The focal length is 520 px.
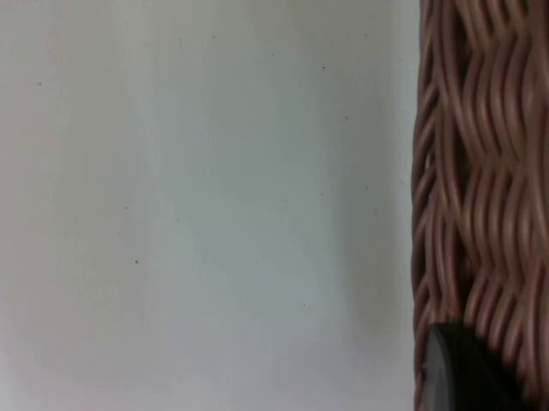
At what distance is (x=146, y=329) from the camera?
0.257 metres

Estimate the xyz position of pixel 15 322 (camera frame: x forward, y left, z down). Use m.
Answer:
(0.231, 0.114, 0.047)

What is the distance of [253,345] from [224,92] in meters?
0.134

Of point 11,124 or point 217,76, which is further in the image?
point 217,76

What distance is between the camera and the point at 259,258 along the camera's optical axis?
280 millimetres

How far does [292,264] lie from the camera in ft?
0.949

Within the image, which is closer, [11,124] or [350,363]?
[11,124]

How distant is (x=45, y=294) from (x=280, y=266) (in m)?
0.117

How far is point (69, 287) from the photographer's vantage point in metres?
0.240

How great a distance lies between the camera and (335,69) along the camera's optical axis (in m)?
0.289

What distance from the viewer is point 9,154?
22.4 cm

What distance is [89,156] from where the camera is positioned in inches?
9.37

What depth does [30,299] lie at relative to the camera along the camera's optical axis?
0.764ft

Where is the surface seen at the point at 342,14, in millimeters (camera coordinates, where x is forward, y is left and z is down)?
(287, -35, -109)

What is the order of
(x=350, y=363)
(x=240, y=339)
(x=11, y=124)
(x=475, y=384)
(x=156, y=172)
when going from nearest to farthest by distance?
(x=475, y=384) → (x=11, y=124) → (x=156, y=172) → (x=240, y=339) → (x=350, y=363)

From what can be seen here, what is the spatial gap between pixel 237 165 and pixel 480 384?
17.9cm

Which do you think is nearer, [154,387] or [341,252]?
[154,387]

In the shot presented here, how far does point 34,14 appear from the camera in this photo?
22.3cm

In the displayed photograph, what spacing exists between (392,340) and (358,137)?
127 millimetres

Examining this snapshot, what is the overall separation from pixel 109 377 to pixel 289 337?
96mm

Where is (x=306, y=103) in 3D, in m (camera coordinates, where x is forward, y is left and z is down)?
(0.284, -0.015, -0.060)

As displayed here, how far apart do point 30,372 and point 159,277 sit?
2.69 inches

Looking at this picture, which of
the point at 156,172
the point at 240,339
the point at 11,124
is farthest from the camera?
the point at 240,339
